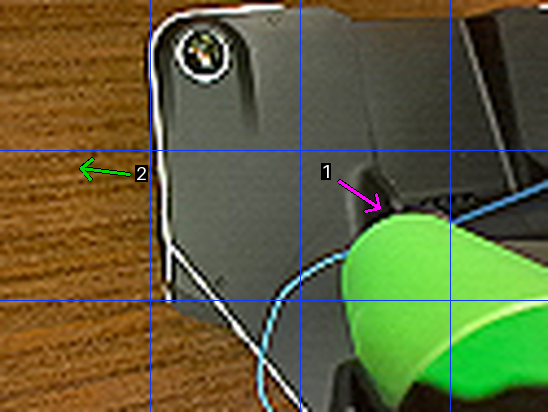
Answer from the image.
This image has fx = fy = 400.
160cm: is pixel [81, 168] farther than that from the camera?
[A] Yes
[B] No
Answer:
[B]
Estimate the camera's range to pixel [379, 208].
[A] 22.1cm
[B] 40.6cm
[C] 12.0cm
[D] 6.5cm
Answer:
[B]
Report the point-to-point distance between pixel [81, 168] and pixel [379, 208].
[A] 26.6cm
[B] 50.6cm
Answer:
[B]
